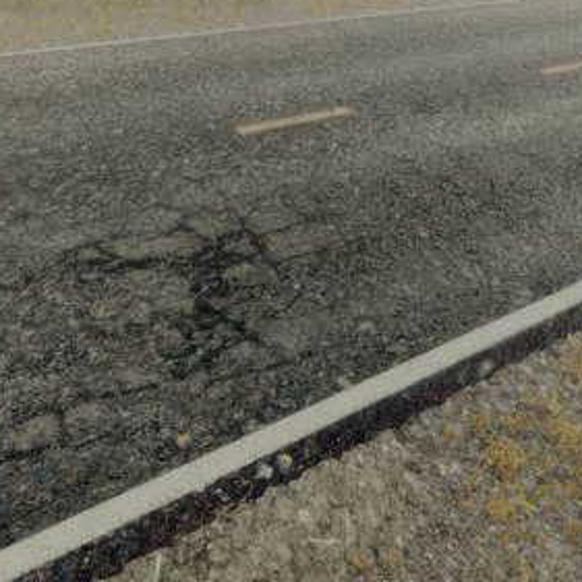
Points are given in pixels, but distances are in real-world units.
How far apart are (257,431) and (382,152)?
4265mm

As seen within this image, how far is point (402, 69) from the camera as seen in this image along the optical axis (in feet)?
33.1

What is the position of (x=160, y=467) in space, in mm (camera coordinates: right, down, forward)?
(-828, 1048, 4287)

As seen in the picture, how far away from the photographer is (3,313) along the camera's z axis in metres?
4.88

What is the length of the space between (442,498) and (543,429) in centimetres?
109

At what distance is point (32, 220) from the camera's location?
5.74 metres

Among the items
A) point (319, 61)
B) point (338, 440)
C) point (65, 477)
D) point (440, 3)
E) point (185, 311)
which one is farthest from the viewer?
point (440, 3)

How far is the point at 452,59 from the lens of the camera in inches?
424

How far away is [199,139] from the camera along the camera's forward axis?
7355mm

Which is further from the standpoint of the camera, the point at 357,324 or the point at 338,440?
the point at 357,324

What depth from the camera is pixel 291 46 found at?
1042 centimetres

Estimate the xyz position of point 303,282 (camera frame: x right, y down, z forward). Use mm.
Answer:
(81, -108, 5789)

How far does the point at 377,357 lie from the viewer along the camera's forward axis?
5.34 m

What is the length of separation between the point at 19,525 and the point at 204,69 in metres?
6.94

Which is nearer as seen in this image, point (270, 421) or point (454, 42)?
point (270, 421)

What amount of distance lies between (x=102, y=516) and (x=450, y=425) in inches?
98.4

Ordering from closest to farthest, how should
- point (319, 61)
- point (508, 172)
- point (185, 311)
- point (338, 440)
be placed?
1. point (338, 440)
2. point (185, 311)
3. point (508, 172)
4. point (319, 61)

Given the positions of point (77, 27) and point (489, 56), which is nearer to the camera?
point (77, 27)

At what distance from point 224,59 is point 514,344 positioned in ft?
20.0

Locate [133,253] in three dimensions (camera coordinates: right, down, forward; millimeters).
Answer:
(-1373, -338, 5647)

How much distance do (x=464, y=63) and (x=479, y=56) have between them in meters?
0.53

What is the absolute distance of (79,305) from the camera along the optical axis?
5.09m

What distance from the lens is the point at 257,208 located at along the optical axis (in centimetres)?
648
